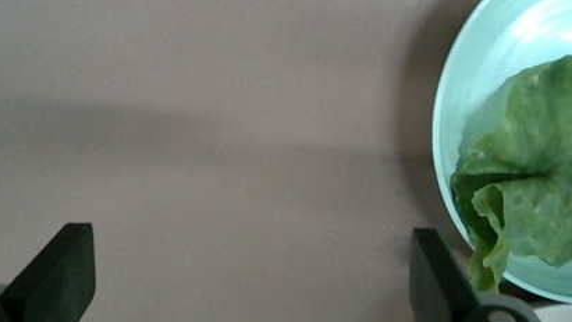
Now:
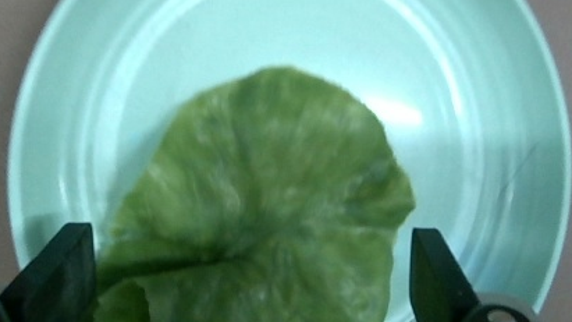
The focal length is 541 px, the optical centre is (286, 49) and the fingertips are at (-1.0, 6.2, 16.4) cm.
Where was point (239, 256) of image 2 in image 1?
[540, 175]
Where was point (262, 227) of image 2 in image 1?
[556, 159]
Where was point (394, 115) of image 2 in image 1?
out of view
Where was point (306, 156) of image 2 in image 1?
out of view
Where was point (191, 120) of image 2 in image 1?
[519, 89]
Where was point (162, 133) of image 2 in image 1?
[505, 98]
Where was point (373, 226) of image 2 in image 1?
out of view
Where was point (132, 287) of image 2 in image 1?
[493, 189]
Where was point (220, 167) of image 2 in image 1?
[533, 119]
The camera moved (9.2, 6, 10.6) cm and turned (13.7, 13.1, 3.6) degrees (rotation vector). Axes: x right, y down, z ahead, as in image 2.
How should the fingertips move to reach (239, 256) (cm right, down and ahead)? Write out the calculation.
In image 1: (540, 175)
Lens distortion: small
Without the rotation = (540, 175) rotated by (-13.7, -13.1, -3.6) degrees = (427, 293)
Parallax in x = 427 - 239 = 188 px
Pixels from centre = 427 - 286 = 141 px
Depth = (focal length × move right - pixels from centre × move ahead) / parallax = (541 × 9.2 - 141 × 10.6) / 188 = (4977.2 - 1494.6) / 188 = 3482.6 / 188 = 18.5 cm
Right of the camera = (x - centre x) × depth / focal length = (239 - 286) × 18.5 / 541 = -1.6 cm
Down from the camera = (y - centre y) × depth / focal length = (256 - 49) × 18.5 / 541 = 7.1 cm
Offset = (right, down, depth) - fingertips = (-1.6, 7.1, 18.5) - (-1.0, 6.2, 16.4) = (-0.6, 0.9, 2.1) cm
Would closing now pinch that exact spot? no
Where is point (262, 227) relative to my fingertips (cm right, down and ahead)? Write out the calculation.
In image 1: (556, 159)
Lens distortion: small
Without the rotation = (556, 159) rotated by (-13.7, -13.1, -3.6) degrees = (439, 274)
Parallax in x = 439 - 262 = 177 px
Pixels from centre = 439 - 286 = 153 px
Depth = (focal length × move right - pixels from centre × move ahead) / parallax = (541 × 9.2 - 153 × 10.6) / 177 = (4977.2 - 1621.8) / 177 = 3355.4 / 177 = 19.0 cm
Right of the camera = (x - centre x) × depth / focal length = (262 - 286) × 19.0 / 541 = -0.8 cm
Down from the camera = (y - centre y) × depth / focal length = (227 - 49) × 19.0 / 541 = 6.3 cm
Offset = (right, down, depth) - fingertips = (-0.8, 6.3, 19.0) - (-1.0, 6.2, 16.4) = (0.2, 0.1, 2.6) cm
Would closing now pinch that exact spot? no
